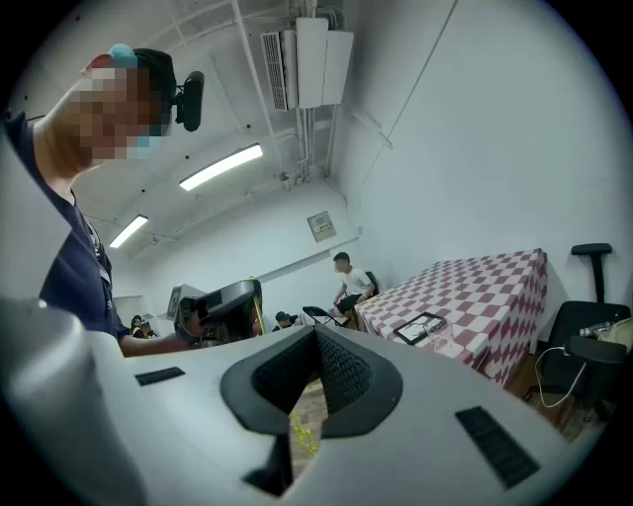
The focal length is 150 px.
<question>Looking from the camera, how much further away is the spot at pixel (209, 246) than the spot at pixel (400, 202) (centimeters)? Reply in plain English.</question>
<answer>The spot at pixel (209, 246) sits deeper in the scene than the spot at pixel (400, 202), by 144 centimetres.</answer>
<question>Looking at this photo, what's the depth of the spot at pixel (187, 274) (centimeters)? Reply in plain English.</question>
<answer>The scene depth at the spot at pixel (187, 274) is 291 centimetres.</answer>
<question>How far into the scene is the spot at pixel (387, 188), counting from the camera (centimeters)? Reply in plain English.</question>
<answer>The estimated depth of the spot at pixel (387, 188) from the camera is 167 centimetres.</answer>
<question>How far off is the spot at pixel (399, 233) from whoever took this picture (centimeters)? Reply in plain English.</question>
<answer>The camera sees the spot at pixel (399, 233) at a depth of 181 centimetres.</answer>
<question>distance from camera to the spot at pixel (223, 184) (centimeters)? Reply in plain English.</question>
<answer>The camera is separated from the spot at pixel (223, 184) by 252 centimetres.</answer>
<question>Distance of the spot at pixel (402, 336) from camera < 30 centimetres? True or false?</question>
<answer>false</answer>
